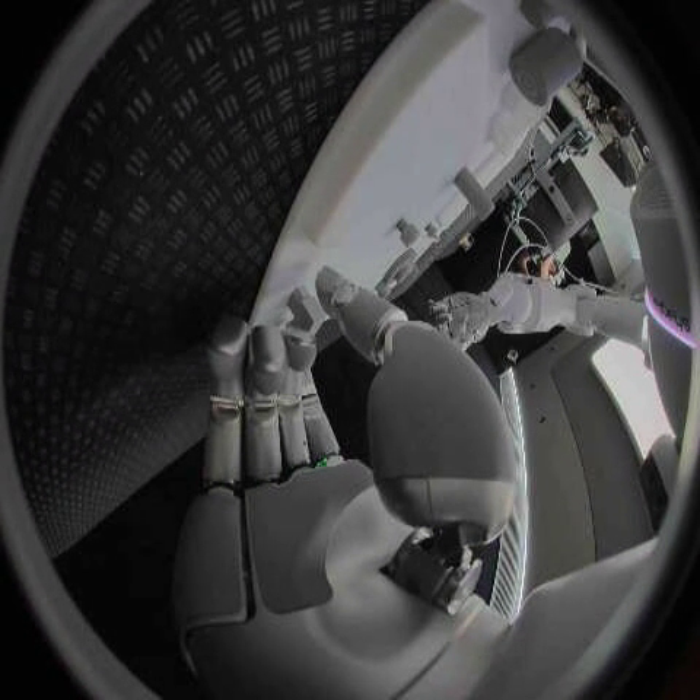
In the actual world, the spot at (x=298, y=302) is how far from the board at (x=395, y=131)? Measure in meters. 0.095
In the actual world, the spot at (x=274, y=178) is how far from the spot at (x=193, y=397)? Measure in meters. 0.147
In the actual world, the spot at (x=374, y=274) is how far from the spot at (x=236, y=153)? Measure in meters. 0.218
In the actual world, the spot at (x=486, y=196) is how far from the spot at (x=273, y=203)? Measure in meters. 0.154
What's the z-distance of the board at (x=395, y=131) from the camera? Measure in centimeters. 5.4
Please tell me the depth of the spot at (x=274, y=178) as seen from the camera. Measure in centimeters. 6.2
